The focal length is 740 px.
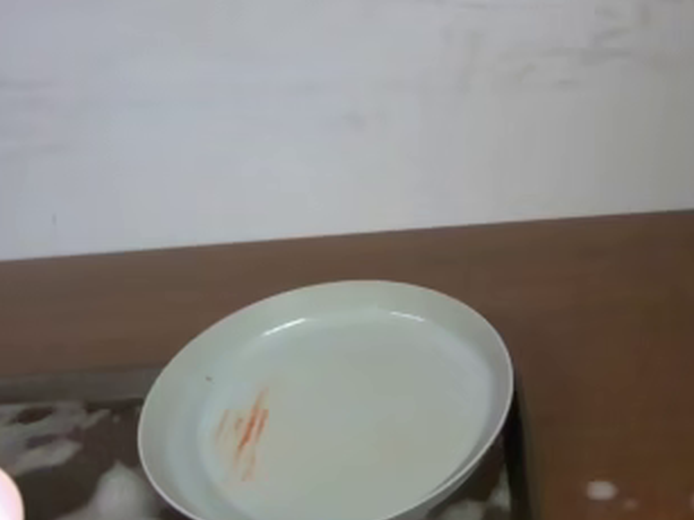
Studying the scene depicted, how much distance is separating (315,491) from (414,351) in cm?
10.8

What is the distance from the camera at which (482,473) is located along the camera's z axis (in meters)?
0.341

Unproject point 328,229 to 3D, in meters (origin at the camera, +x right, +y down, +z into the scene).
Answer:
(-0.012, -0.025, 0.643)

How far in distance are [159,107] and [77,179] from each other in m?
0.098

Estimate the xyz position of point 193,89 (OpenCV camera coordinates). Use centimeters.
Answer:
(-11.4, -13.1, 60.6)

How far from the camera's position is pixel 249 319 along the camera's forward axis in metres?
0.444

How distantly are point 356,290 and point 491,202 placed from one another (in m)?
0.207

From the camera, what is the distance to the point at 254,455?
0.373m

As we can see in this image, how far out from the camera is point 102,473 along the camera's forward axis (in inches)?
15.53

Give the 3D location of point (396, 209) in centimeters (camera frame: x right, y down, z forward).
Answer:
(4.4, -4.3, 62.6)

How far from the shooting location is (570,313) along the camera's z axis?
18.36 inches

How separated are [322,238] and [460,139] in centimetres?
14.5

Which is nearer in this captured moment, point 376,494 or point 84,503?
point 376,494

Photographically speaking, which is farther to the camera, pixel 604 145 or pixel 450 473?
pixel 604 145

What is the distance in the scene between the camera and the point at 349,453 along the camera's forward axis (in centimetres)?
36.6

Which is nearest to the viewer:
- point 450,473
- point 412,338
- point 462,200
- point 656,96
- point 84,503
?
point 450,473

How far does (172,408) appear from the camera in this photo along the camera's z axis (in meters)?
0.394

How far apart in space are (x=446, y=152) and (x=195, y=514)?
366 millimetres

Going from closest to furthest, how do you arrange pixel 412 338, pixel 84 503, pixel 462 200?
pixel 84 503, pixel 412 338, pixel 462 200

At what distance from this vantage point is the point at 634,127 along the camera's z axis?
0.568 m

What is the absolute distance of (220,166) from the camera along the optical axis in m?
0.631

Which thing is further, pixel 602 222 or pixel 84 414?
pixel 602 222

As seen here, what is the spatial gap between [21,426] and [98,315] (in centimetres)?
13.2
